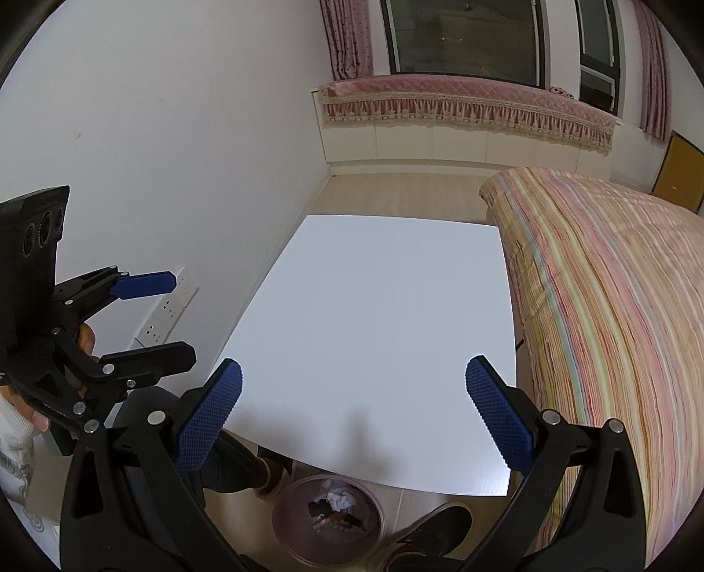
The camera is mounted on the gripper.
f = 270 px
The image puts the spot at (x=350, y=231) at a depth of 43.9 centimeters.
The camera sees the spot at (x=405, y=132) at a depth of 138.6 centimeters.
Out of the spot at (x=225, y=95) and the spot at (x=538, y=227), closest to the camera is the spot at (x=538, y=227).
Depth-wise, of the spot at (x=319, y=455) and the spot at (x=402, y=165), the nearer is the spot at (x=319, y=455).
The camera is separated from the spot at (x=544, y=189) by 61.4 centimeters.
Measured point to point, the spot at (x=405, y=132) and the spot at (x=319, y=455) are 161.7 centimeters apart.
